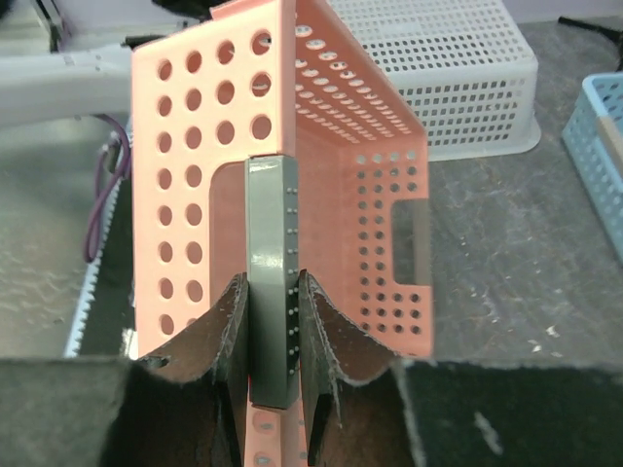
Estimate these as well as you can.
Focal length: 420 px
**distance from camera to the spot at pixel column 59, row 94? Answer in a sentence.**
The depth of the spot at pixel column 59, row 94 is 0.396 m.

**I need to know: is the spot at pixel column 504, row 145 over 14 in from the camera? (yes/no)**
Yes.

